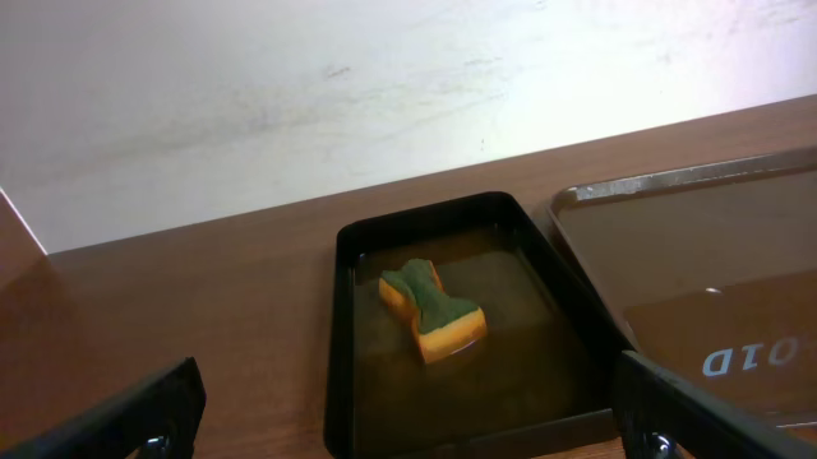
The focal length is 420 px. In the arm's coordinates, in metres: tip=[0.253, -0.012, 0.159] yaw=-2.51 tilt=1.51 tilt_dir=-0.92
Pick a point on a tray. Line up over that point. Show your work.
Tray: at (508, 400)
Where the gripper would land: below the image
Error right in the image ≈ 0.036 m
Error up in the image ≈ 0.116 m
Image right, in the arm's axes = (cos(yaw), sin(yaw)) = (cos(-2.51), sin(-2.51)) = (-0.807, -0.590)
Image up, in the arm's axes = (-sin(yaw), cos(yaw)) = (0.590, -0.807)
Move = error right * image right + error up * image up = 0.036 * (-0.807, -0.590) + 0.116 * (0.590, -0.807) = (0.039, -0.115) m
Goal = tip + move = (0.253, -0.012) + (0.039, -0.115) = (0.292, -0.127) m
Length of the move = sqrt(0.039^2 + (-0.115)^2) = 0.121 m
Lined up already (within 0.02 m)? 0.121 >= 0.02, so no
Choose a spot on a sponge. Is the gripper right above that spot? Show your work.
Sponge: at (443, 318)
Where the gripper would land: below the image
Error right in the image ≈ 0.000 m
Error up in the image ≈ 0.177 m
Image right, in the arm's axes = (cos(yaw), sin(yaw)) = (cos(-2.51), sin(-2.51)) = (-0.807, -0.590)
Image up, in the arm's axes = (-sin(yaw), cos(yaw)) = (0.590, -0.807)
Move = error right * image right + error up * image up = 0.000 * (-0.807, -0.590) + 0.177 * (0.590, -0.807) = (0.104, -0.143) m
Goal = tip + move = (0.253, -0.012) + (0.104, -0.143) = (0.357, -0.155) m
Length of the move = sqrt(0.104^2 + (-0.143)^2) = 0.177 m
Lined up (within 0.02 m)? 0.177 >= 0.02, so no
